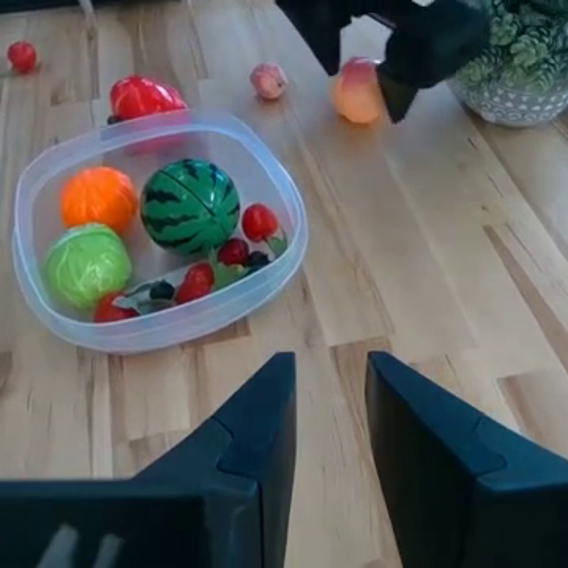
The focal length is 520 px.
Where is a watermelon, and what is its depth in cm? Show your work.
Pixel: (188, 201)
Edge pixels: (141, 207), (239, 207)
Apparent size = 239 − 141 = 98 px
Physical size ≈ 5.9 cm
Distance = focal length × physical size ÷ apparent size = 520 × 5.9 ÷ 98 = 31.3 cm
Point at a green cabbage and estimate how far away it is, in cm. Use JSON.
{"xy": [84, 264], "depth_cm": 29.5}
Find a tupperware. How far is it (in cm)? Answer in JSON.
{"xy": [125, 265], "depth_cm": 30.8}
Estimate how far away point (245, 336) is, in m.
0.320
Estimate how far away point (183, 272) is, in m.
0.322
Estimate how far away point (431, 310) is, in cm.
33.2
